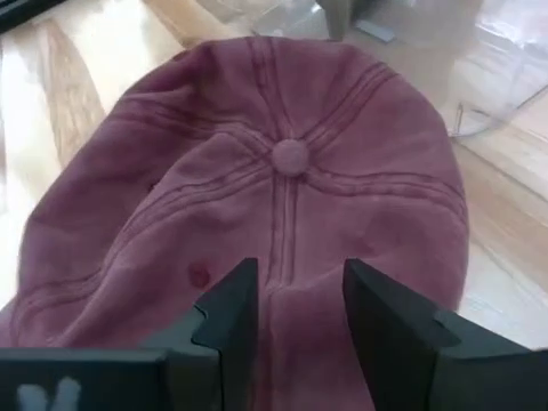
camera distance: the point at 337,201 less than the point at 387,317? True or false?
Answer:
False
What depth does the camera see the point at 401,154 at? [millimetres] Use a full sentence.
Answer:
The photo places the point at 401,154 at a depth of 149 mm.
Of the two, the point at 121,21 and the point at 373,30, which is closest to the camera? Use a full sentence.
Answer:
Of the point at 121,21 and the point at 373,30, nearest the camera position is the point at 373,30.
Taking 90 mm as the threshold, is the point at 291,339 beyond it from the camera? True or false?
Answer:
True
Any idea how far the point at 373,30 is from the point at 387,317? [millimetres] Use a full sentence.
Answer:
Measured point to point, the point at 373,30 and the point at 387,317 are 258 mm apart.
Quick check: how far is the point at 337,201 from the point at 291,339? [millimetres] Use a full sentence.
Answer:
Measured point to point, the point at 337,201 and the point at 291,339 are 56 mm apart.
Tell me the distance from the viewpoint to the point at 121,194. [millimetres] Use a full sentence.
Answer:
Measured from the camera, the point at 121,194 is 159 mm away.
